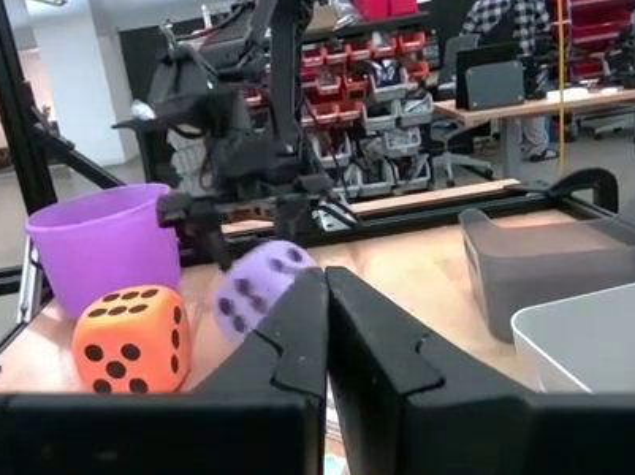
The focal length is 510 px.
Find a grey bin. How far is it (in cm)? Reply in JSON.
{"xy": [548, 262], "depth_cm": 40.9}
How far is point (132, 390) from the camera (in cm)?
43.1
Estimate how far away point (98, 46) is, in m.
4.951
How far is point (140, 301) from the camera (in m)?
0.452
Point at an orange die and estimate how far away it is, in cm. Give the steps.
Pixel: (133, 336)
Endpoints: (73, 339), (190, 339)
Apparent size = 190 − 73 = 117 px
Actual size ≈ 10.4 cm
Distance = focal length × actual size / apparent size = 510 × 10.4 / 117 = 45.3 cm
